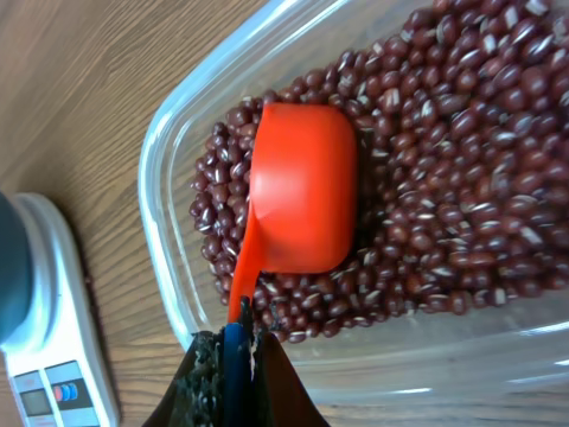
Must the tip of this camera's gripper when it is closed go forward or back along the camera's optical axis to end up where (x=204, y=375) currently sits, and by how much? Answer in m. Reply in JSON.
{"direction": "back", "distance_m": 0.028}

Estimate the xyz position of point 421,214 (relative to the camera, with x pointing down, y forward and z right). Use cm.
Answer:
(0.0, 12.2, 4.2)

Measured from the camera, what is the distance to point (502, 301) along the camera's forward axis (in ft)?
0.369

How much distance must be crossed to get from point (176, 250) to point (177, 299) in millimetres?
19

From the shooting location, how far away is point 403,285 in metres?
0.124

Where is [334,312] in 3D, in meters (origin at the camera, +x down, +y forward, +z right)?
(0.034, 0.135, 0.017)

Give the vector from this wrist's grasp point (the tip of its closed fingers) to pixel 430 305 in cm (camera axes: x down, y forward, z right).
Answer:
(-0.7, 2.5, 5.3)

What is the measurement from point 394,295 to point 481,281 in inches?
0.99

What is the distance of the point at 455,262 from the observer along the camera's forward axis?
0.118m

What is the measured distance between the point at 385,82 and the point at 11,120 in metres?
0.420

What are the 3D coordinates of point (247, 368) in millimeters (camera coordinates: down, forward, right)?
(30, 75, -7)

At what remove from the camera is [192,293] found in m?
0.149

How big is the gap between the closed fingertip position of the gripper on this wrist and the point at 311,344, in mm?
112

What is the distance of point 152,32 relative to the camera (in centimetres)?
25.6

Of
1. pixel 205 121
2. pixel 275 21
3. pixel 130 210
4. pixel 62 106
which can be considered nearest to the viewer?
pixel 275 21

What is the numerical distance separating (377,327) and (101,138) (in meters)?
0.247

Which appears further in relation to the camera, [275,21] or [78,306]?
[78,306]

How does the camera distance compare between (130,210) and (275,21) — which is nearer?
(275,21)

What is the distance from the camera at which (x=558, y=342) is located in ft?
0.477

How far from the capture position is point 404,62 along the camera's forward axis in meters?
0.131

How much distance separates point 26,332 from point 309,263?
0.942ft

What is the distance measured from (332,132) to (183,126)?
0.195ft

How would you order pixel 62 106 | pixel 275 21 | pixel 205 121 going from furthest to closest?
1. pixel 62 106
2. pixel 205 121
3. pixel 275 21

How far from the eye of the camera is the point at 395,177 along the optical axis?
12.7 cm

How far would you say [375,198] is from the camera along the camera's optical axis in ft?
0.427

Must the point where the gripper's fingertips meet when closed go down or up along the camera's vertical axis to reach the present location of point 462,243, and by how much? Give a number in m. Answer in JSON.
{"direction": "up", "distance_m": 0.026}

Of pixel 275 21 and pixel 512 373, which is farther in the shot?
pixel 512 373
